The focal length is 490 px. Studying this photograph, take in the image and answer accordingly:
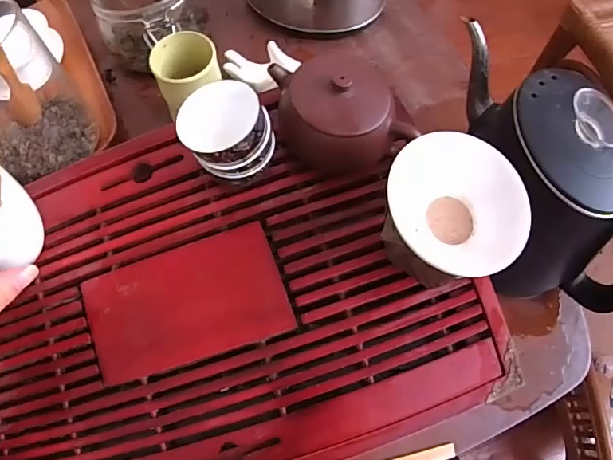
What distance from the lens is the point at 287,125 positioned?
0.35 m

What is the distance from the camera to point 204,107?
0.29 m

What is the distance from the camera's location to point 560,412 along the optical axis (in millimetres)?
844

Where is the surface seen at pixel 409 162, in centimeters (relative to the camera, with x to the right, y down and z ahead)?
(5.9, -3.7, 26.7)

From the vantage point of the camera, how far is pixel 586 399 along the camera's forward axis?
758mm

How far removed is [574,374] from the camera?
0.38 metres

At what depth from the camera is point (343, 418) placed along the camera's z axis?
1.000ft

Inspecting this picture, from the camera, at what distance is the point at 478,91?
0.35m

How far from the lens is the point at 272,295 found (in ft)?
1.09

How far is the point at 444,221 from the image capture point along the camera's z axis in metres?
0.28

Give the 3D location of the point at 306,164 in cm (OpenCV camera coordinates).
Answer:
(0.1, -4.8, 35.8)
